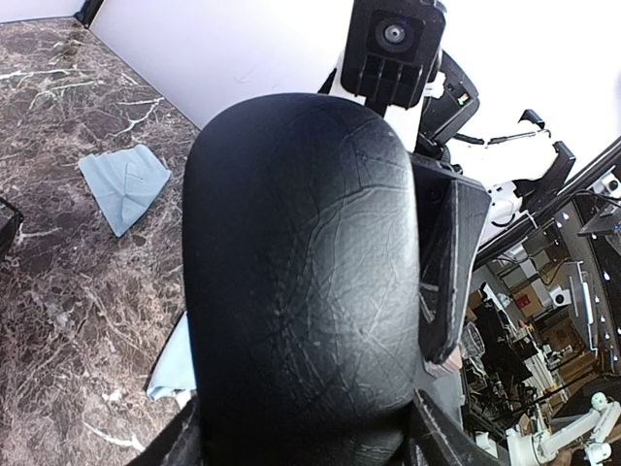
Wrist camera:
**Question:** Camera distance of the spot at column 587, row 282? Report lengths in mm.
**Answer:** 457 millimetres.

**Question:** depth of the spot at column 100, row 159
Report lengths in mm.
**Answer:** 358 millimetres.

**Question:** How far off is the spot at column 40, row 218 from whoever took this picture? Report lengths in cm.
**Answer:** 26.1 centimetres.

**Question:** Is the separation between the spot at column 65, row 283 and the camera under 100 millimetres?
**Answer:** No.

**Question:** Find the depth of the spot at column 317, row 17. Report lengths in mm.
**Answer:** 508 millimetres.

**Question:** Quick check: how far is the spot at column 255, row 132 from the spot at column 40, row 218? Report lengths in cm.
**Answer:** 31.2 centimetres.

